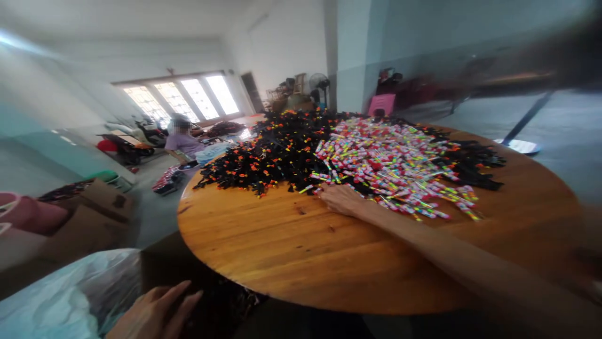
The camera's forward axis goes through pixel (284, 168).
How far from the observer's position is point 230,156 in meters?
0.698

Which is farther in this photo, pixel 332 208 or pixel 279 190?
pixel 279 190

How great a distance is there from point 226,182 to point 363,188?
1.557 ft

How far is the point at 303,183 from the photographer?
1.571 feet

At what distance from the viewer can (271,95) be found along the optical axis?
243.89 inches

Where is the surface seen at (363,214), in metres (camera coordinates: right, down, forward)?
(0.160, 0.122, 0.296)

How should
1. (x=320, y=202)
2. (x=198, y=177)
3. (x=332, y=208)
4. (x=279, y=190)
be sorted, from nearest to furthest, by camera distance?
(x=332, y=208), (x=320, y=202), (x=279, y=190), (x=198, y=177)

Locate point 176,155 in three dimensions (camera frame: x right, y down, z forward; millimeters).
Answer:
(-1638, -266, 2222)

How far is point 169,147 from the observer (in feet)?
6.709

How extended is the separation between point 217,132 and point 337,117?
2646 mm

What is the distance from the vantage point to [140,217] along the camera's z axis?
5.295 feet

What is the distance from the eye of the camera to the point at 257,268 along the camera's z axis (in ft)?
0.984

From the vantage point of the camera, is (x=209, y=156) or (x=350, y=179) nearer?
(x=350, y=179)

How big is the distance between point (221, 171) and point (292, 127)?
1.272ft

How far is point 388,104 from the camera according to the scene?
253.2cm

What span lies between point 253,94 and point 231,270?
8827 mm

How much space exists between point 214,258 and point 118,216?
2139 millimetres

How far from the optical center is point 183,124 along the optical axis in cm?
191.3

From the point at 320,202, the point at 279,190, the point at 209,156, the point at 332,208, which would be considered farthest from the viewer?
the point at 209,156

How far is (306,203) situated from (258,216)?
0.487 ft

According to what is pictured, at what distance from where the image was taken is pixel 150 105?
5.348 meters

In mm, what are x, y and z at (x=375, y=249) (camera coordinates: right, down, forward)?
(178, 208, 287)
